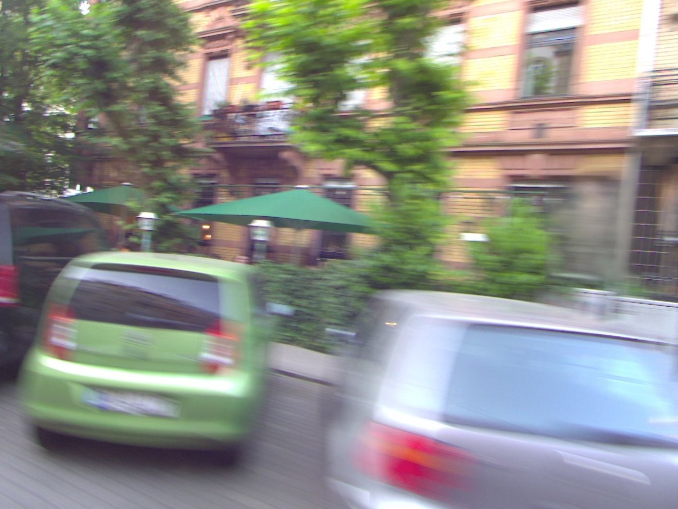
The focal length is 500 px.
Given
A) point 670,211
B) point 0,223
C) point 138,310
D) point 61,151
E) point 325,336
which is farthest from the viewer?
point 61,151

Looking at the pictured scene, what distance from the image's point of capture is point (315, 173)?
13.7 metres

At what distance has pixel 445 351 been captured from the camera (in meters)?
2.22

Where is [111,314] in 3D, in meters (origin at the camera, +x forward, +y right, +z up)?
(3.37, -1.58, -0.40)

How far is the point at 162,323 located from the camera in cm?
328

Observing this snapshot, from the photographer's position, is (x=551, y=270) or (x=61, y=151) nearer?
(x=551, y=270)

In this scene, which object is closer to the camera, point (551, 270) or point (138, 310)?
point (138, 310)

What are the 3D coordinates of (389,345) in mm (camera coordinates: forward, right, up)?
(2679, 266, -469)

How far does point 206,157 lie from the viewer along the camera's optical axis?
12.7 meters

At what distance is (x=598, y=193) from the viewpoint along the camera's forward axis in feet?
34.9

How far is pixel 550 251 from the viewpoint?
22.4 ft

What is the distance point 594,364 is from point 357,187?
11.1 metres

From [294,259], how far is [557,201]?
5.74 m

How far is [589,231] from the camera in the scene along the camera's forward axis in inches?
417

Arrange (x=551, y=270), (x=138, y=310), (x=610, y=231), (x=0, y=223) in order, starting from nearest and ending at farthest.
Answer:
(x=138, y=310) → (x=0, y=223) → (x=551, y=270) → (x=610, y=231)

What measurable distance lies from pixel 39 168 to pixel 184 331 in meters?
13.3

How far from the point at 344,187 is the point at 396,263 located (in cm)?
481

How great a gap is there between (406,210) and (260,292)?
12.2ft

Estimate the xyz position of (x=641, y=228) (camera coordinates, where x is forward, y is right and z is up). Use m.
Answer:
(10.12, 5.78, 0.46)

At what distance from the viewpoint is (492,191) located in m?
10.5

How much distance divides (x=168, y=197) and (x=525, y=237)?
832 centimetres

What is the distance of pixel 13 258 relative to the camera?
14.3 ft

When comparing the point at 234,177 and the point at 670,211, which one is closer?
the point at 670,211
